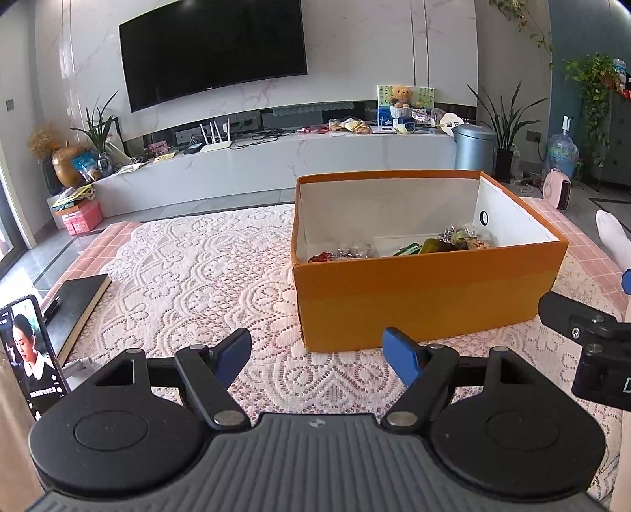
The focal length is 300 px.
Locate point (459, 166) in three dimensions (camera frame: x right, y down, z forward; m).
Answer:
(0.860, -0.593, 1.563)

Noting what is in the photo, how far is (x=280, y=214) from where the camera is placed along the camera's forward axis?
575 millimetres

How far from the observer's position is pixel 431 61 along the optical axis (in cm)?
149.8

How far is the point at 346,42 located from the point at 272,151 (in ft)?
2.817

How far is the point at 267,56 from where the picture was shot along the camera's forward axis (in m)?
1.408

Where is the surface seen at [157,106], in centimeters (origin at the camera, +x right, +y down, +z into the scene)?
(-109.5, -107.9, 158.8)

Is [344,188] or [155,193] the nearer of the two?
[344,188]

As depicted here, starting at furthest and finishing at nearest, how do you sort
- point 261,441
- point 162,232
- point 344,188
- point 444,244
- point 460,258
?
1. point 162,232
2. point 344,188
3. point 444,244
4. point 460,258
5. point 261,441

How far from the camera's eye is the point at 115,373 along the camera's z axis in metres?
0.074

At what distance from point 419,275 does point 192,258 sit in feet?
1.244

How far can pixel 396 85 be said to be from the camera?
1616 mm

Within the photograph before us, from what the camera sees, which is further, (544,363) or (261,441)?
(544,363)

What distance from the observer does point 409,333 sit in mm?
289

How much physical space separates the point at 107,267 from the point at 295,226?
0.433 m

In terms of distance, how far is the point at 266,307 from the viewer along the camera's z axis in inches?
14.42

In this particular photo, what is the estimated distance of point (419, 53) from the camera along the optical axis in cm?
147.2

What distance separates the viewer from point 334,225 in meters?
0.450

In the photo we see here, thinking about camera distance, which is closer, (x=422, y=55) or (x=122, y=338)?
(x=122, y=338)

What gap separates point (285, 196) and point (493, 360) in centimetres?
166.9

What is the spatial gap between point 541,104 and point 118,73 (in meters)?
3.185

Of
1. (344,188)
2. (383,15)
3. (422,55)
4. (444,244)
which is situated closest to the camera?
(444,244)

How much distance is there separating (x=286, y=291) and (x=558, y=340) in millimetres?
368

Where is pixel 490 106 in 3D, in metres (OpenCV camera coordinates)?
(1.265, -1.154, 1.656)
